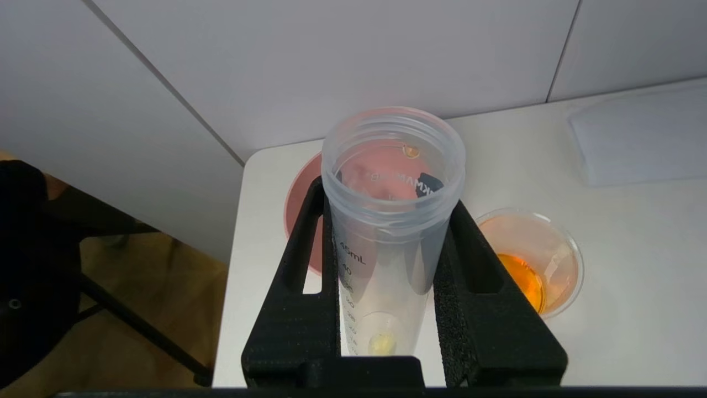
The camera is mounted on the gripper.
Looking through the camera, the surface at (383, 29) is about 12.7 in away.
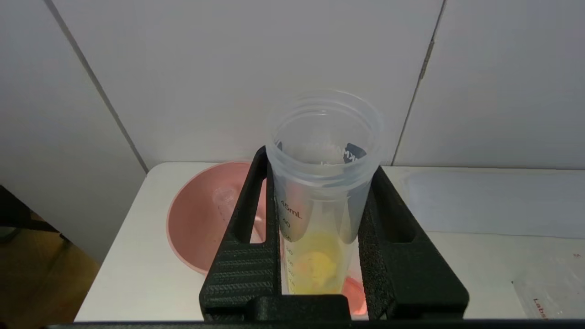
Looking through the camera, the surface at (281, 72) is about 13.9 in away.
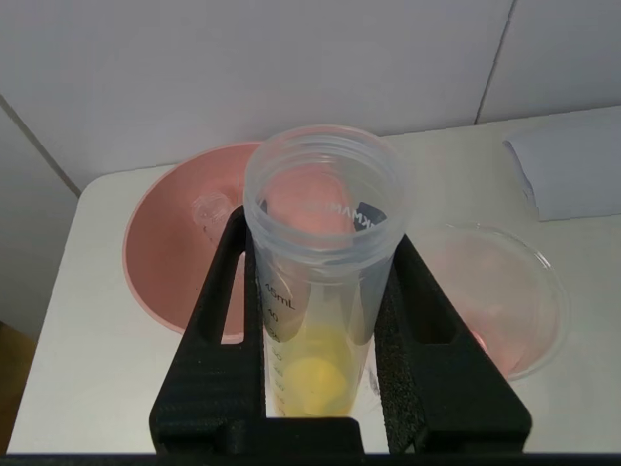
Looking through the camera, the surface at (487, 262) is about 9.1 in away.
